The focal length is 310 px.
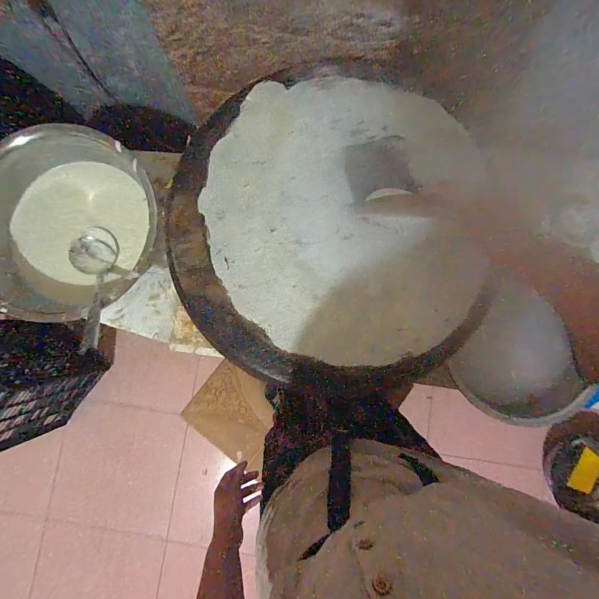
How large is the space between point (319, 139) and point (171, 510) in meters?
1.287

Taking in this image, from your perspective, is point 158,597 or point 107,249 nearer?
point 107,249

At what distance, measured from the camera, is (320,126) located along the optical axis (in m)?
0.496

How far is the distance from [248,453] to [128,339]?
60.2cm

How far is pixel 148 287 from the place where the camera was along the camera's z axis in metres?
0.738

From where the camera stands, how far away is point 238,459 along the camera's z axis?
1170 millimetres

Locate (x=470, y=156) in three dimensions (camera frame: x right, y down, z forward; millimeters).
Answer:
(247, -206, 454)

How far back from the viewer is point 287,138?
49.0 centimetres

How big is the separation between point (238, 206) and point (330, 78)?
26.2 centimetres

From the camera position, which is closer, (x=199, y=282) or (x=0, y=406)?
(x=199, y=282)

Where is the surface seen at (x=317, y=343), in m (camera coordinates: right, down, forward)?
(0.028, 0.067, 0.477)

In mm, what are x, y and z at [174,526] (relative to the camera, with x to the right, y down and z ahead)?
(-441, 801, 1111)

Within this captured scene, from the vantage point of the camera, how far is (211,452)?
1.195 metres

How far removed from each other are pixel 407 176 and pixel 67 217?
0.684 meters

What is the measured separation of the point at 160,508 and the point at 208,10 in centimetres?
141.6

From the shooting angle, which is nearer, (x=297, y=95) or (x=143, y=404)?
(x=297, y=95)

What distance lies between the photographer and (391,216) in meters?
0.484

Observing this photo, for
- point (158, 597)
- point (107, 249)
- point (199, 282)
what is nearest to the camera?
point (199, 282)

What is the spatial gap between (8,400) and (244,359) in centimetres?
74.4

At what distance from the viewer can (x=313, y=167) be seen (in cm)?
48.7

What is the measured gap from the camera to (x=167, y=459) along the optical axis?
1.165 m

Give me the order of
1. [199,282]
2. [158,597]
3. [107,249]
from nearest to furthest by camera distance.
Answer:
1. [199,282]
2. [107,249]
3. [158,597]

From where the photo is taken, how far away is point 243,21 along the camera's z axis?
569 mm
